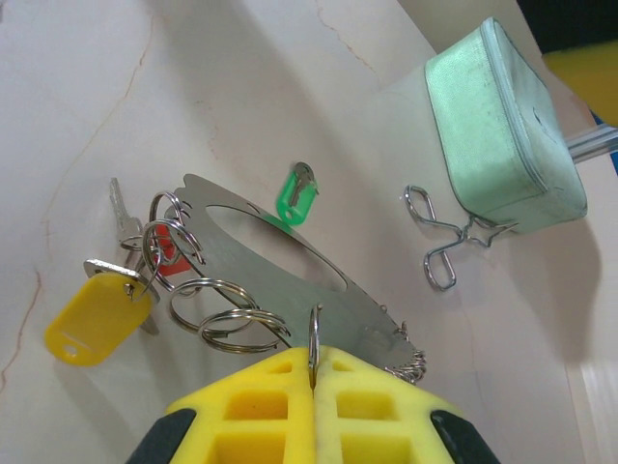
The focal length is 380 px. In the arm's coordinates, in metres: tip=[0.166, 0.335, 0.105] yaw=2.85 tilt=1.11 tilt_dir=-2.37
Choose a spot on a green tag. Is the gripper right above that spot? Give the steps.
Green tag: at (297, 198)
Going straight down, the gripper lands at: (150, 380)
Gap right in the picture ~ 0.076 m
Gap up in the picture ~ 0.115 m
Picture right, in the arm's axes = (cos(yaw), sin(yaw)) = (cos(2.85), sin(2.85)) = (-0.958, 0.287)
Picture up, in the arm's axes = (-sin(yaw), cos(yaw)) = (-0.287, -0.958)
Move = gap right * picture right + gap up * picture up = 0.076 * (-0.958, 0.287) + 0.115 * (-0.287, -0.958) = (-0.106, -0.088) m
Goal = tip + move = (0.166, 0.335) + (-0.106, -0.088) = (0.060, 0.247) m
Distance to move = sqrt((-0.106)**2 + (-0.088)**2) = 0.138 m
Lined up (within 0.02 m)? 0.138 >= 0.02, so no
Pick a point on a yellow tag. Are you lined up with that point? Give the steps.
Yellow tag: at (87, 324)
Going straight down, the gripper lands at: (150, 380)
Gap right in the picture ~ -0.033 m
Gap up in the picture ~ 0.016 m
Picture right, in the arm's axes = (cos(yaw), sin(yaw)) = (cos(2.85), sin(2.85)) = (-0.958, 0.287)
Picture up, in the arm's axes = (-sin(yaw), cos(yaw)) = (-0.287, -0.958)
Move = gap right * picture right + gap up * picture up = -0.033 * (-0.958, 0.287) + 0.016 * (-0.287, -0.958) = (0.027, -0.025) m
Goal = tip + move = (0.166, 0.335) + (0.027, -0.025) = (0.193, 0.310) m
Distance to move = sqrt(0.027**2 + (-0.025)**2) = 0.037 m
Lined up (within 0.02 m)? 0.037 >= 0.02, so no
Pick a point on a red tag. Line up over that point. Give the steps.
Red tag: at (174, 261)
Going straight down, the gripper lands at: (150, 380)
Gap right in the picture ~ -0.010 m (measured parallel to the ground, though from here the point appears right of the landing spot)
Gap up in the picture ~ 0.042 m
Picture right, in the arm's axes = (cos(yaw), sin(yaw)) = (cos(2.85), sin(2.85)) = (-0.958, 0.287)
Picture up, in the arm's axes = (-sin(yaw), cos(yaw)) = (-0.287, -0.958)
Move = gap right * picture right + gap up * picture up = -0.010 * (-0.958, 0.287) + 0.042 * (-0.287, -0.958) = (-0.002, -0.043) m
Goal = tip + move = (0.166, 0.335) + (-0.002, -0.043) = (0.164, 0.292) m
Distance to move = sqrt((-0.002)**2 + (-0.043)**2) = 0.043 m
Lined up to begin with (within 0.02 m)? 0.043 >= 0.02, so no
